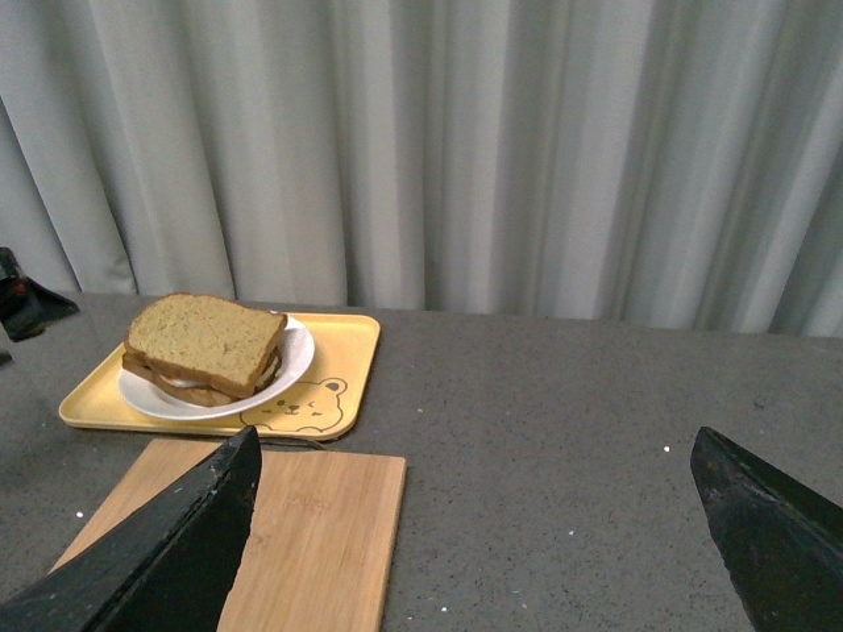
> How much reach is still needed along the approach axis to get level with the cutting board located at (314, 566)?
6.1 inches
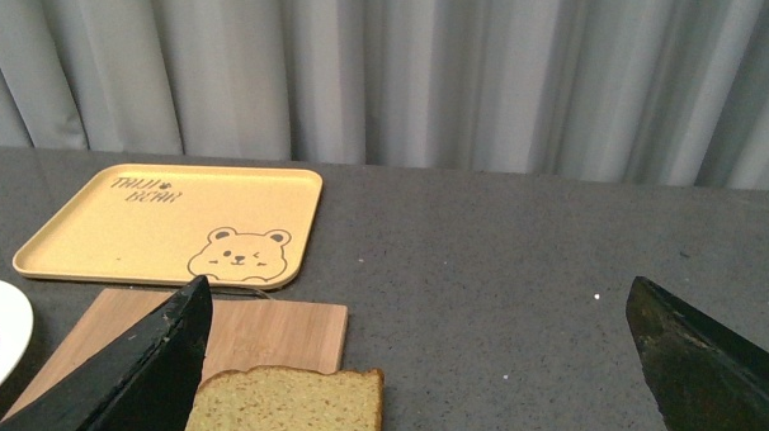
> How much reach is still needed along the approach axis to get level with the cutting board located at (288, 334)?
9.3 inches
